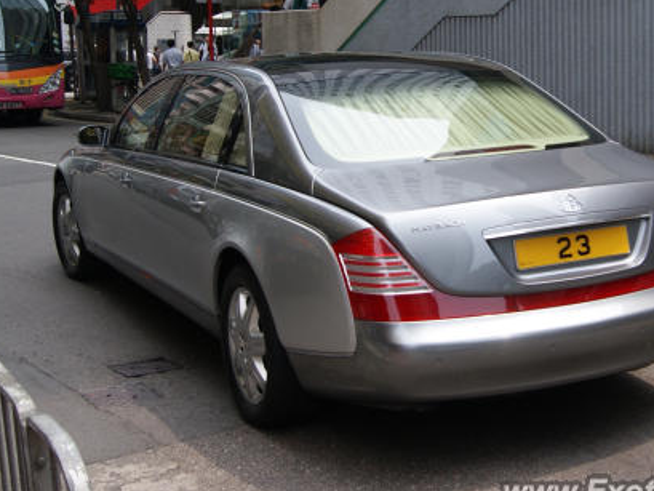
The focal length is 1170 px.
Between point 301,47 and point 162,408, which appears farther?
point 301,47

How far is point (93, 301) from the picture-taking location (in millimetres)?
7623

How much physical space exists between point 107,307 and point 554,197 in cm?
380

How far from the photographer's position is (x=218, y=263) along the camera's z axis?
207 inches

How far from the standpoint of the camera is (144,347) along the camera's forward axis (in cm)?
647

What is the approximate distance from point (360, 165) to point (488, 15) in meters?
12.9

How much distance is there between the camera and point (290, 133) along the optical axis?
16.4 feet

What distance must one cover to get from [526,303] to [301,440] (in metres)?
1.17

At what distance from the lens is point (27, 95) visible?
25.7 meters

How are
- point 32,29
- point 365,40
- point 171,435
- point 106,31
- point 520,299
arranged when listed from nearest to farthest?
1. point 520,299
2. point 171,435
3. point 365,40
4. point 32,29
5. point 106,31

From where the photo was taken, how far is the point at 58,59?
2634cm

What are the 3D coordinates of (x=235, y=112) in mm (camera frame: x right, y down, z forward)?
(-428, -625, 5514)

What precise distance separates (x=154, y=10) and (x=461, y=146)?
127ft

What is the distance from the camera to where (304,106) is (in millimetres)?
5187

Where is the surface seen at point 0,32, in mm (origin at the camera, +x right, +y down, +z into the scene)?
(-7073, -4618, 25610)

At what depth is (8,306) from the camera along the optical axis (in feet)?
25.0

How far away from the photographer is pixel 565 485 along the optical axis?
420cm

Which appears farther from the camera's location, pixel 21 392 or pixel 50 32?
pixel 50 32

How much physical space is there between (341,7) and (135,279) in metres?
14.4

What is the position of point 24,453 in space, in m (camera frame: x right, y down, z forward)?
(-0.62, 0.43, 2.44)

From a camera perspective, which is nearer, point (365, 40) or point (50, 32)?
point (365, 40)

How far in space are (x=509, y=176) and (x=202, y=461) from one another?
1.66 meters

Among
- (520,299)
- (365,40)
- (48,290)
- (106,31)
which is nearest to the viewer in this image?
(520,299)
